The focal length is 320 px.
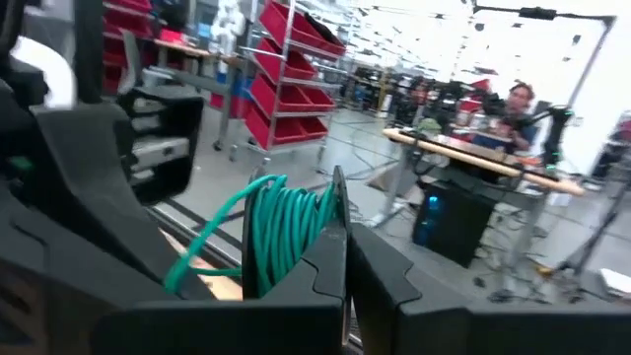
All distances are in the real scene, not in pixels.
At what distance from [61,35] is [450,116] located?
458.3 cm

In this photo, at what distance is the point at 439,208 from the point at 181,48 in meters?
3.077

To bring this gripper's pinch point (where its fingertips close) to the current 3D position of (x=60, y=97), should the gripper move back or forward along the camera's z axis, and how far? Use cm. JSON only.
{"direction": "forward", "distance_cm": 137.2}

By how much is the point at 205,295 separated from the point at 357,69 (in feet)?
18.879

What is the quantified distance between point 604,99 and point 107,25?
5590 mm

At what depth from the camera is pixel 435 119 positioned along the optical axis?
233.1cm

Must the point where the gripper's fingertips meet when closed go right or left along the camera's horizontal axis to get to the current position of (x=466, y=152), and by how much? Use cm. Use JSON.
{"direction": "right", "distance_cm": 97.5}

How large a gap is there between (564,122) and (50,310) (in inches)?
103.59

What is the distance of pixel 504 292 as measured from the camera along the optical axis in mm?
2032

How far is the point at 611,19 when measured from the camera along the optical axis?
2.166m

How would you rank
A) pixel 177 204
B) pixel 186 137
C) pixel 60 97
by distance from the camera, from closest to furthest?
pixel 186 137 < pixel 60 97 < pixel 177 204

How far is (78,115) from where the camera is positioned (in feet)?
0.309

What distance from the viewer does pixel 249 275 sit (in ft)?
0.332

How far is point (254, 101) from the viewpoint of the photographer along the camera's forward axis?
3.192m

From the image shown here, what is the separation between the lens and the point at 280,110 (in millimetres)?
3078

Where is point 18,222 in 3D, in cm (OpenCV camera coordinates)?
(-6.7, 1.0, 7.1)

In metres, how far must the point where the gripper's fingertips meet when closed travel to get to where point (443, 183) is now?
2.381

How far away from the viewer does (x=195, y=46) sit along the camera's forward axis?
3.593 metres

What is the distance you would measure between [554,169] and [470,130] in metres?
0.568

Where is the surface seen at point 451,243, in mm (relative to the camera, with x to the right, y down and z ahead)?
(973, 464, 2312)

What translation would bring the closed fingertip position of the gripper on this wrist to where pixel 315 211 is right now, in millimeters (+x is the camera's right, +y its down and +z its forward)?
(-11, -7, 1)

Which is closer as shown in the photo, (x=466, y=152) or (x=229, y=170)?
(x=466, y=152)

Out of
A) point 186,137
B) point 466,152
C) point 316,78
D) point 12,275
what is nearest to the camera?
point 12,275

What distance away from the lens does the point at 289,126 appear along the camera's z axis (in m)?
3.375

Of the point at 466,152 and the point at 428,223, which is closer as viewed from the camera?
the point at 466,152

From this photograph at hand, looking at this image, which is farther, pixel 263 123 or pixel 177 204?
pixel 263 123

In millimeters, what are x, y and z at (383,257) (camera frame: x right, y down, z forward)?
(16, 19, 76)
